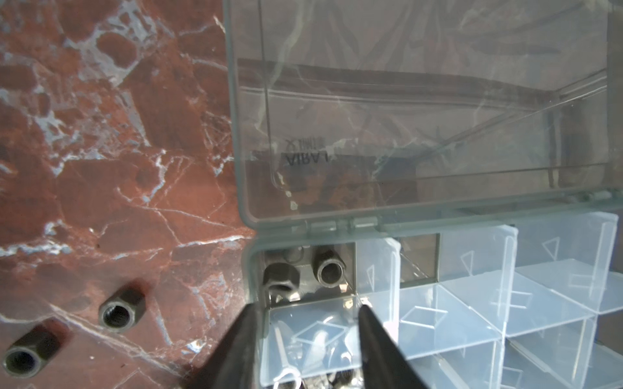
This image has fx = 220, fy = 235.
**Question:** Let me check the distance from the point at (225, 184) to the point at (435, 140).
Options: 156 millimeters | 104 millimeters | 232 millimeters
**Answer:** 156 millimeters

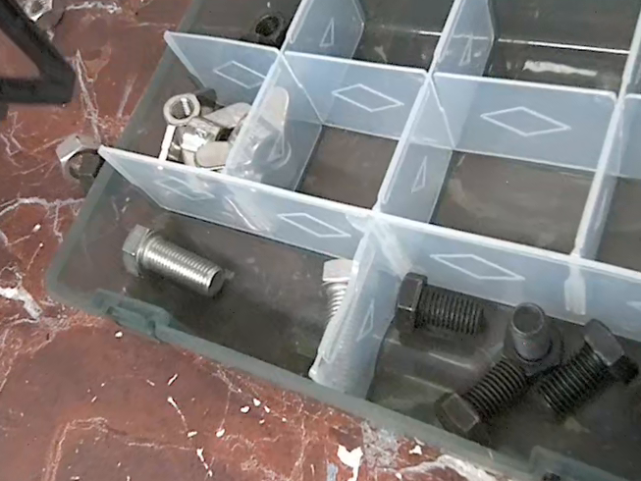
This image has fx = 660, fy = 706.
**Question:** Let me check the distance from the point at (592, 133) to the point at (584, 167).
Options: 7 millimeters | 4 millimeters | 27 millimeters | 14 millimeters
**Answer:** 27 millimeters

